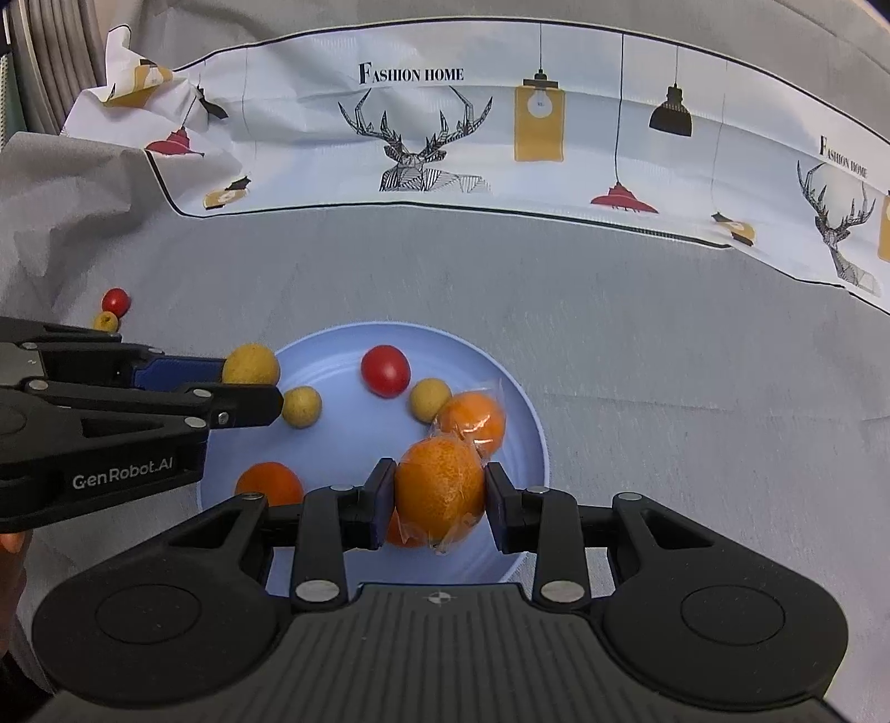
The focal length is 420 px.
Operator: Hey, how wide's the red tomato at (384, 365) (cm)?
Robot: approximately 3.0 cm
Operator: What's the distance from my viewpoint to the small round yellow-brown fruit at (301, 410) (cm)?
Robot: approximately 24.1 cm
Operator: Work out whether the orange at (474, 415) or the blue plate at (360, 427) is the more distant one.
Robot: the blue plate
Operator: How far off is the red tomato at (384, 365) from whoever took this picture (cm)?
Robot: approximately 25.8 cm
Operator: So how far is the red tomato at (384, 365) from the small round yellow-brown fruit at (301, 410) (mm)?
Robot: approximately 59 mm
